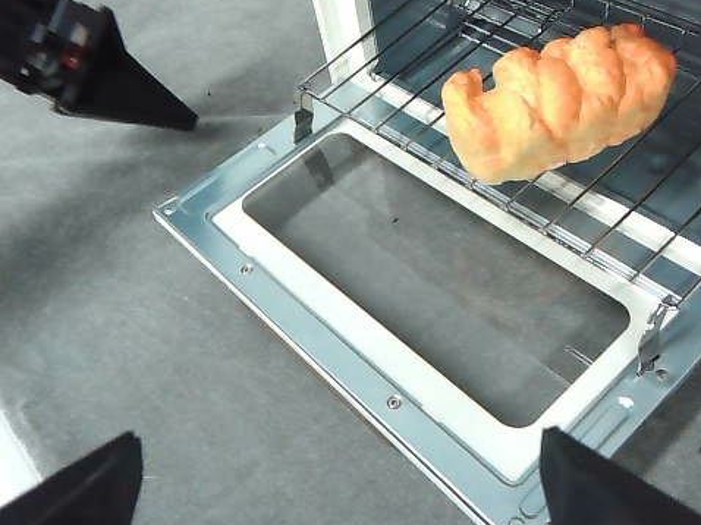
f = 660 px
Quick check: how far is pixel x=606, y=449 from pixel x=200, y=28? Measure in inches. A rough figure will do. Answer in JSON.
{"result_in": 20}
Nearer to camera: pixel x=599, y=484, or pixel x=115, y=206? Answer in JSON.
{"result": "pixel x=599, y=484"}
How far does the camera sit from pixel x=200, y=28? Measure in inches. A rough figure will do. Answer in JSON.
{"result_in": 24}
Pixel x=307, y=112 from pixel x=115, y=206, distance? Measure in inches. A rough figure will do. Answer in JSON.
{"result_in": 7}
Would you say pixel x=188, y=459 or pixel x=307, y=112 is farther from the camera? Answer in JSON.
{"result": "pixel x=307, y=112"}
How much distance separates the camera from pixel x=606, y=449? Measure in inches. A rough figure will do. Answer in JSON.
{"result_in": 11}
Determine the distance from pixel x=558, y=147 to pixel x=599, y=484. Measure in inches. A rough figure will do. Answer in JSON.
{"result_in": 9}
Give me the depth of pixel x=558, y=147. Measure in inches. A rough figure will do. Answer in JSON.
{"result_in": 12}
